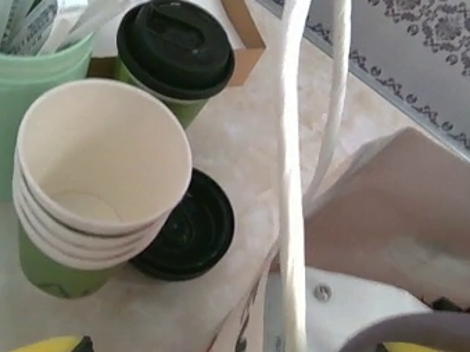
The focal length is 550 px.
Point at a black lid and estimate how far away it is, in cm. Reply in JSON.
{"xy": [175, 49], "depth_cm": 38.0}
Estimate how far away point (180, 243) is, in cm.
41.2
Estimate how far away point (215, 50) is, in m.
0.394
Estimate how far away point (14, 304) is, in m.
0.370
